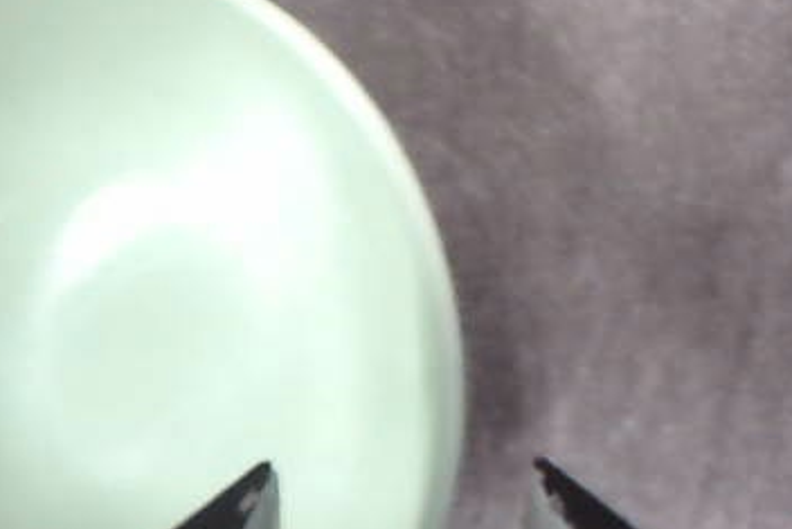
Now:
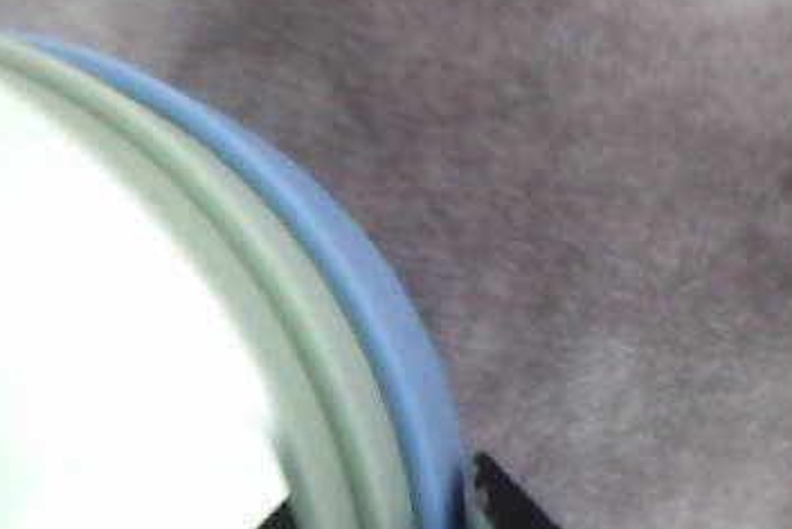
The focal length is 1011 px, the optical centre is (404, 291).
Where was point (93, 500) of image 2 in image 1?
out of view
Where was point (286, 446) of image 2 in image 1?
moved
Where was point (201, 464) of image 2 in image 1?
out of view
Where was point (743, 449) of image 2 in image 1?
out of view
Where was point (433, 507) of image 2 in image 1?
moved
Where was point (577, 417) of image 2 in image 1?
out of view
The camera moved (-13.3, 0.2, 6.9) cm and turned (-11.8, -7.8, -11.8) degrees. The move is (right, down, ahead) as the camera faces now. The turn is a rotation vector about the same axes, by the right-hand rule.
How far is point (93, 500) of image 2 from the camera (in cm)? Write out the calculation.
Same point in image 1: out of view, so can't triangulate
Depth: about 15.7 cm
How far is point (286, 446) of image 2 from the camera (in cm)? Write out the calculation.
Same point in image 1: it moved, so can't triangulate
Depth: about 9.3 cm
